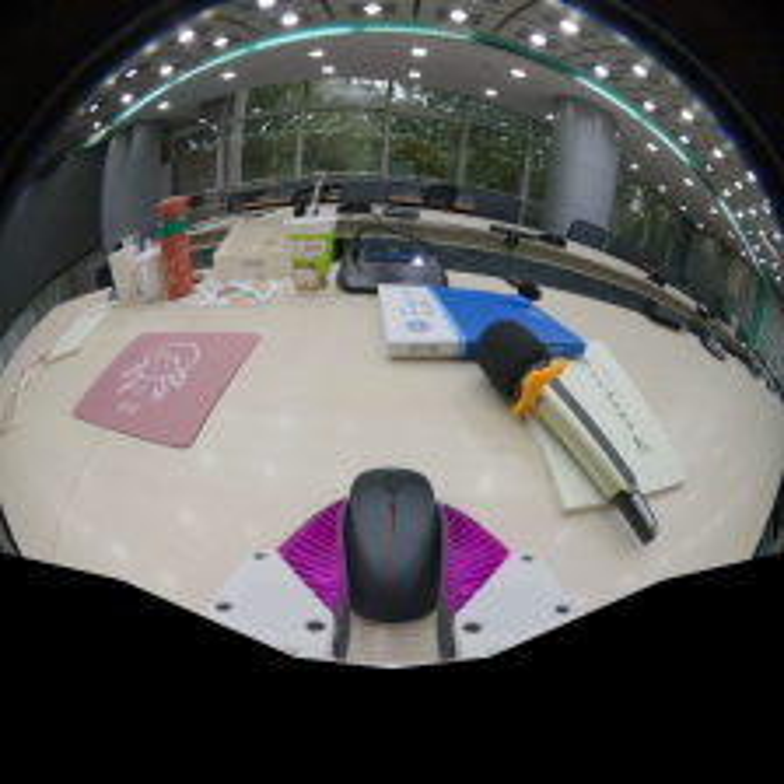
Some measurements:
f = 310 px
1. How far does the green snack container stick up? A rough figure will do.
13 centimeters
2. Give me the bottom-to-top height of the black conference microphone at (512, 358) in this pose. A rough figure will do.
7 centimeters
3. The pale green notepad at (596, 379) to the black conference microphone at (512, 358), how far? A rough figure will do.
18 centimeters
